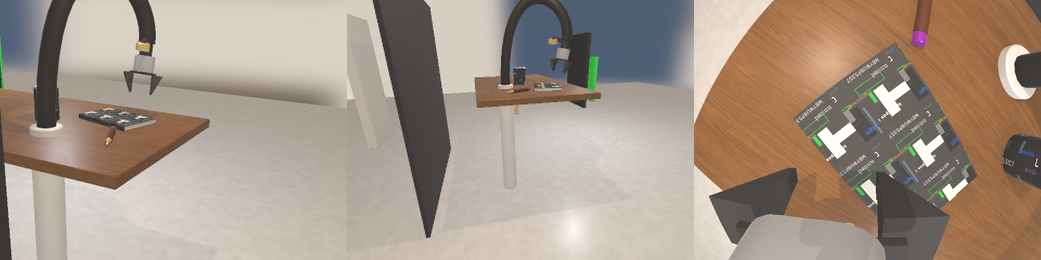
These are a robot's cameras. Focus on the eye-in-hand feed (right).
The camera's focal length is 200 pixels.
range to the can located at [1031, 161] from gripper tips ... 25.4 cm.
